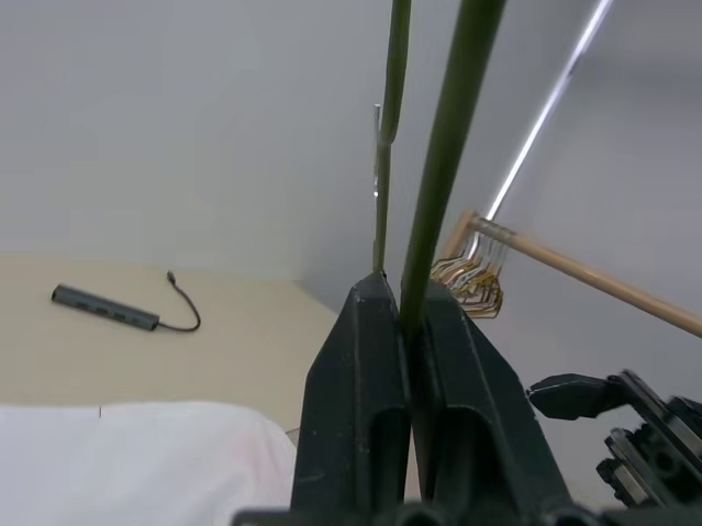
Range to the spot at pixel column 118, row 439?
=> 0.339 metres
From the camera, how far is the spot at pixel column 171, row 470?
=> 0.318 metres
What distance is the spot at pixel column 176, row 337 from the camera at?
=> 0.543 metres
